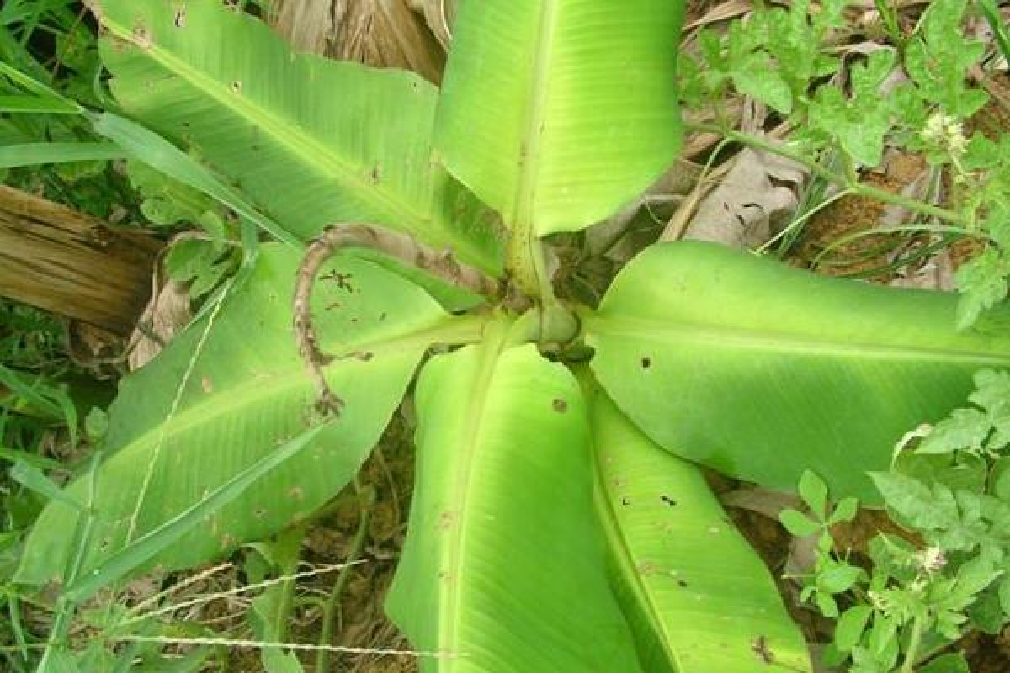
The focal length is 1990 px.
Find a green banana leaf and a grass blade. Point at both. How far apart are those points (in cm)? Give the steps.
Green banana leaf: at (246, 416), depth ≈ 217.8 cm
Grass blade: at (182, 520), depth ≈ 192.9 cm
Difference across the image ≈ 9.6 cm
Depth difference = 217.8 - 192.9 = 24.9 cm
Straight-line distance = √(difference across the image² + depth difference²) = √(9.6² + 24.9²) = 26.7 cm
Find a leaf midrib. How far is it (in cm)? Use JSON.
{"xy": [295, 381], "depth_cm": 218.6}
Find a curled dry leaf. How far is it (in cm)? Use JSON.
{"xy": [746, 202], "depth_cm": 238.8}
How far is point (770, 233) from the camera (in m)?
2.428
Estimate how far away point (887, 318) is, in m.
1.989
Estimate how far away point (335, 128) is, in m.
2.225
